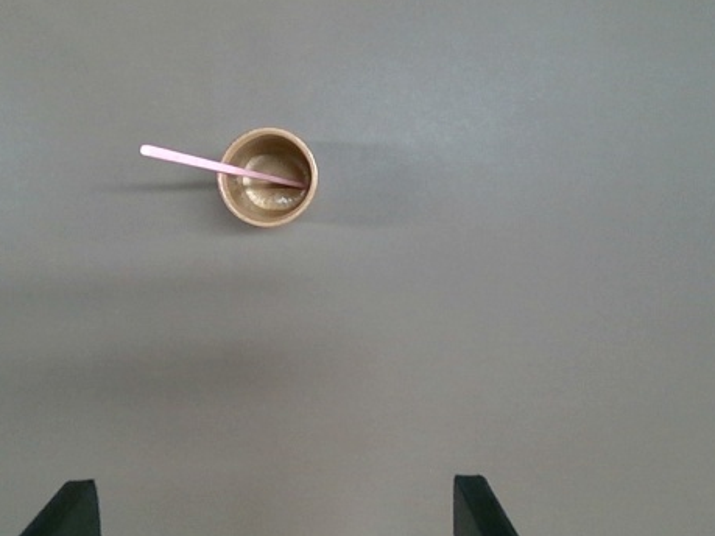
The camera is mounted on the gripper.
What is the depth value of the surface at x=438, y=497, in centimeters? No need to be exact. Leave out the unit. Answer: 67
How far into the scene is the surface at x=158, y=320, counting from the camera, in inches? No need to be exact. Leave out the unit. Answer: 25
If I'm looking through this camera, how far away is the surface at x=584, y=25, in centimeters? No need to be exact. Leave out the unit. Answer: 60
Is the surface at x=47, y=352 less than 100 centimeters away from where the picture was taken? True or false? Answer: true
